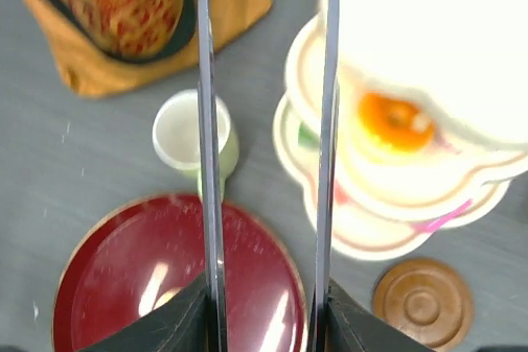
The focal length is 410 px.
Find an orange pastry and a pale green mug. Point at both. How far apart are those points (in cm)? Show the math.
Orange pastry: pixel (394, 125), depth: about 32.9 cm
Pale green mug: pixel (176, 122), depth: about 44.1 cm
Gap across the image: about 20.6 cm
Depth gap = 44.1 - 32.9 = 11.2 cm
Distance = sqrt(gap across the image^2 + depth gap^2) = sqrt(20.6^2 + 11.2^2) = 23.4 cm
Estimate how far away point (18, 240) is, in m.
0.53
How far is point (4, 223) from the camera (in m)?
0.53
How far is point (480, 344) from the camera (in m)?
0.46
